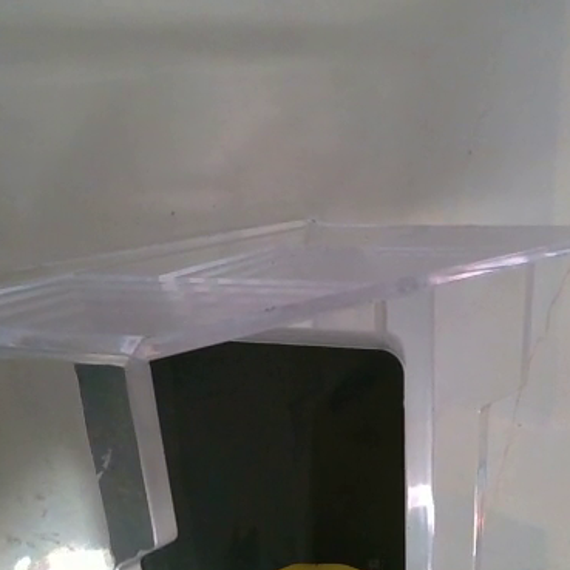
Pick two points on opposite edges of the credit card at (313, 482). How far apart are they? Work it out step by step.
Real size: about 3.8 cm
Endpoints: (169, 482), (405, 482)
Size in the image = 405 - 169 = 236 px
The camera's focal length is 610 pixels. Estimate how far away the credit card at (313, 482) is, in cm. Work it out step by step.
Depth = focal length * real size / size in the image = 610 * 3.8 / 236 = 9.8 cm
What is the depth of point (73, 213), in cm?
10.0
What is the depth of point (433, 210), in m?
0.18
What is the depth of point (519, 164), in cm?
21.5
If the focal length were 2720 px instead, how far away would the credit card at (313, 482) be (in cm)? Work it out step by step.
Depth = focal length * real size / size in the image = 2720 * 3.8 / 236 = 43.8 cm
